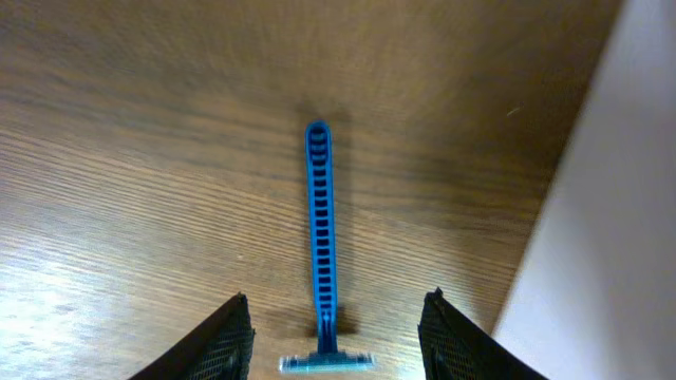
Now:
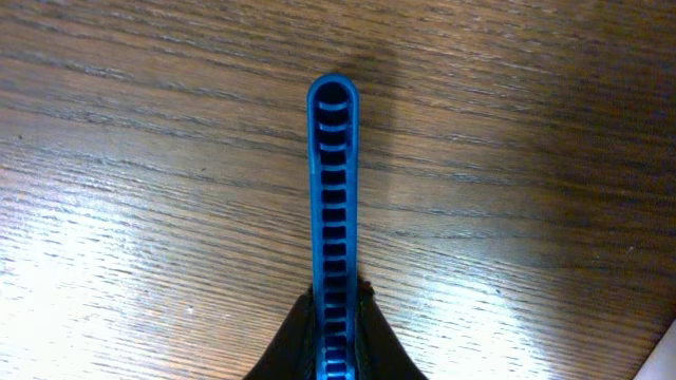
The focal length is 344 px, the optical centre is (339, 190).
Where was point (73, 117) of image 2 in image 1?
[187, 138]
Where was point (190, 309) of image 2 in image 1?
[240, 256]
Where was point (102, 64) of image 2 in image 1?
[209, 111]
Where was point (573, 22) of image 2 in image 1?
[449, 98]
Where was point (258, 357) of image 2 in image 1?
[279, 290]
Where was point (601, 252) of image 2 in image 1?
[479, 220]
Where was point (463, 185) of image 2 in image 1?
[400, 179]
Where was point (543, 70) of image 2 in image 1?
[437, 120]
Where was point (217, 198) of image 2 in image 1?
[263, 186]
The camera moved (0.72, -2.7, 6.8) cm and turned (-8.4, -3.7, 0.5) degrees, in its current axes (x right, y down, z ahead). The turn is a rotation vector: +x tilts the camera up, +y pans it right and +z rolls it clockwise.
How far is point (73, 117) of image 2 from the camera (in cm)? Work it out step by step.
Match in image 1: (187, 138)
Lens distortion: small
With the camera's turn undone = (187, 138) rotated by (8.4, 3.7, -0.5) degrees = (208, 88)
Shift in x = 208 - 73 = 135 px
Pixels from centre = 208 - 339 = -131 px
Depth = (focal length * move right - pixels from centre * move ahead) / shift = (344 * 0.72 - (-131) * 6.8) / 135 = (247.68 - (-890.8)) / 135 = 1138.48 / 135 = 8.4 cm
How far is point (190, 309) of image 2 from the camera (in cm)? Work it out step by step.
Match in image 1: (240, 256)
Lens distortion: small
With the camera's turn undone = (240, 256) rotated by (8.4, 3.7, -0.5) degrees = (265, 205)
Shift in y = 205 - 309 = -104 px
Pixels from centre = 205 - 190 = 15 px
Depth = (focal length * move down - pixels from centre * move ahead) / shift = (344 * (-2.7) - 15 * 6.8) / (-104) = (-928.8 - 102) / (-104) = -1030.8 / (-104) = 9.9 cm
